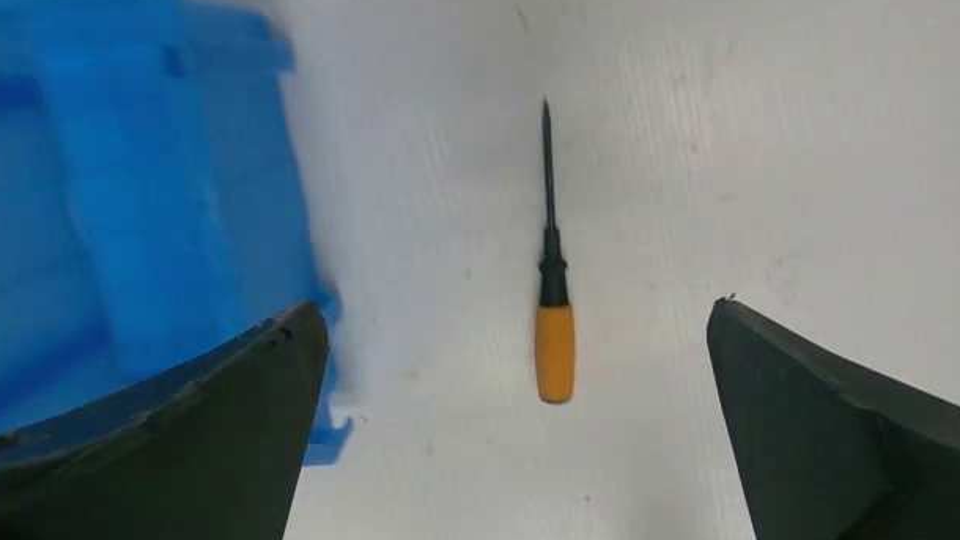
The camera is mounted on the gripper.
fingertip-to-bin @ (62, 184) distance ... 0.325 m
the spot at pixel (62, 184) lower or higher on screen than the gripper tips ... higher
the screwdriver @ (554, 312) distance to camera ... 0.371 m
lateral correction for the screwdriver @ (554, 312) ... right: 0.017 m
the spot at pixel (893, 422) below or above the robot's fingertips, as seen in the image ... below
